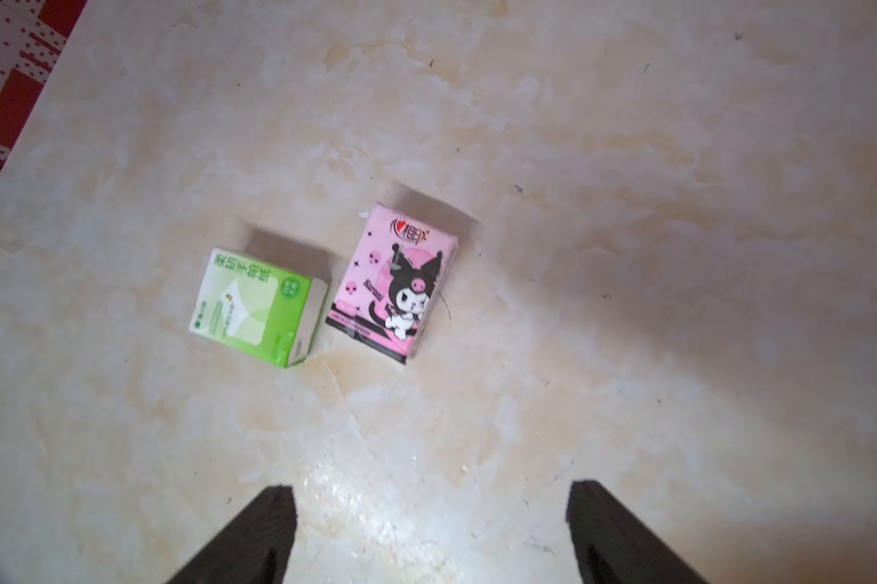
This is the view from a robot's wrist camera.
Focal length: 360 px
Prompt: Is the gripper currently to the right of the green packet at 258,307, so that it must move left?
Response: yes

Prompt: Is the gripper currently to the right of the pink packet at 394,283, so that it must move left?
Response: yes

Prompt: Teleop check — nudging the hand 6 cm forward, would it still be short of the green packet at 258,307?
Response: yes

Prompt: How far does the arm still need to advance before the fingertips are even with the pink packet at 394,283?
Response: 119 mm

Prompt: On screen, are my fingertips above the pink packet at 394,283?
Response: no

